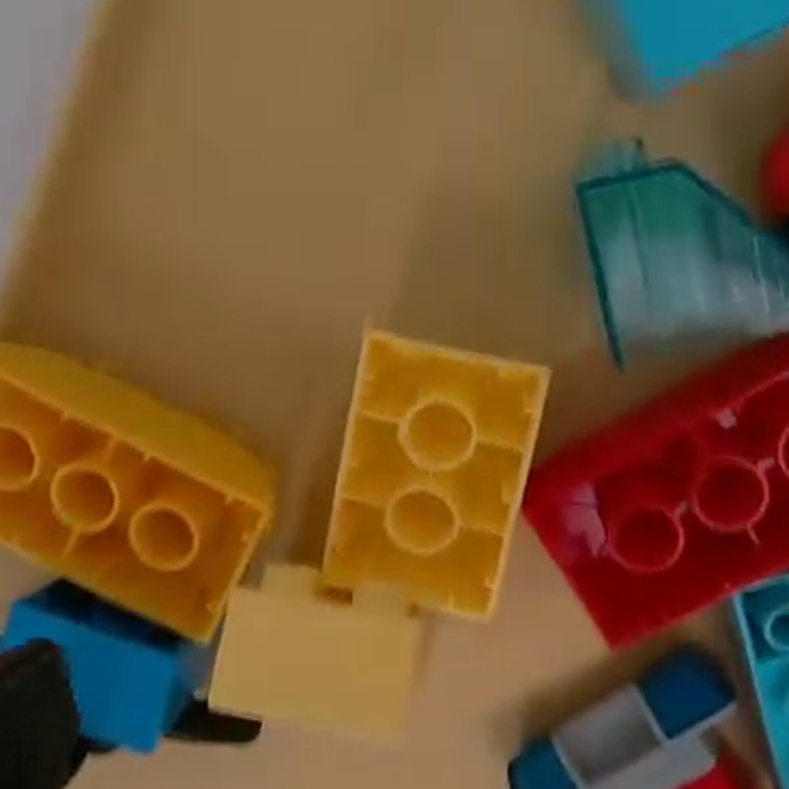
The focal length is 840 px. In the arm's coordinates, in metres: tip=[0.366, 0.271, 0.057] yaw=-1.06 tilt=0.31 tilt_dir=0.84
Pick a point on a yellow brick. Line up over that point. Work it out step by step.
Yellow brick: pixel (435, 478)
Going straight down, the gripper lands at: (493, 508)
Error right in the picture: about -0.011 m
Error up in the picture: about 0.006 m
Picture right, in the arm's axes = (cos(yaw), sin(yaw)) = (cos(-1.06), sin(-1.06)) = (0.489, -0.872)
Picture up, in the arm's axes = (-sin(yaw), cos(yaw)) = (0.872, 0.489)
Move = error right * picture right + error up * picture up = -0.011 * (0.489, -0.872) + 0.006 * (0.872, 0.489) = (0.000, 0.013) m
Goal = tip + move = (0.366, 0.271) + (0.000, 0.013) = (0.366, 0.284) m
Distance to move = sqrt(0.000^2 + 0.013^2) = 0.013 m
Lined up before moving (within 0.02 m)? 0.013 < 0.02, so yes
